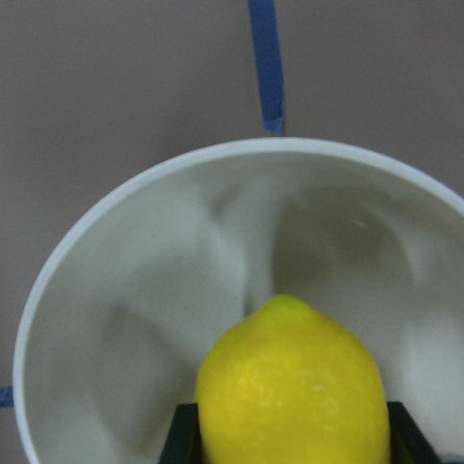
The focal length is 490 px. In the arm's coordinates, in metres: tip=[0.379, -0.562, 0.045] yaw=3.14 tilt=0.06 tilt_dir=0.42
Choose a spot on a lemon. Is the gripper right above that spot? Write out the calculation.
Lemon: at (287, 404)
Going straight down, the gripper lands at: (288, 428)
Gap right in the picture ~ 0.000 m
Gap up in the picture ~ 0.022 m
Picture right, in the arm's axes = (cos(yaw), sin(yaw)) = (cos(3.14), sin(3.14)) = (-1.000, 0.002)
Picture up, in the arm's axes = (-sin(yaw), cos(yaw)) = (-0.002, -1.000)
Move = gap right * picture right + gap up * picture up = 0.000 * (-1.000, 0.002) + 0.022 * (-0.002, -1.000) = (0.000, -0.022) m
New position = tip + move = (0.379, -0.562) + (0.000, -0.022) = (0.379, -0.584) m
Distance to move = sqrt(0.000**2 + (-0.022)**2) = 0.022 m
Lined up (within 0.02 m)? 0.022 >= 0.02, so no
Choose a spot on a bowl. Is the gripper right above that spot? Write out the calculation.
Bowl: at (134, 305)
Going straight down, the gripper lands at: (288, 428)
Gap right in the picture ~ -0.057 m
Gap up in the picture ~ 0.036 m
Picture right, in the arm's axes = (cos(yaw), sin(yaw)) = (cos(3.14), sin(3.14)) = (-1.000, 0.002)
Picture up, in the arm's axes = (-sin(yaw), cos(yaw)) = (-0.002, -1.000)
Move = gap right * picture right + gap up * picture up = -0.057 * (-1.000, 0.002) + 0.036 * (-0.002, -1.000) = (0.057, -0.036) m
New position = tip + move = (0.379, -0.562) + (0.057, -0.036) = (0.436, -0.598) m
Distance to move = sqrt(0.057**2 + (-0.036)**2) = 0.067 m
Lined up (within 0.02 m)? 0.067 >= 0.02, so no
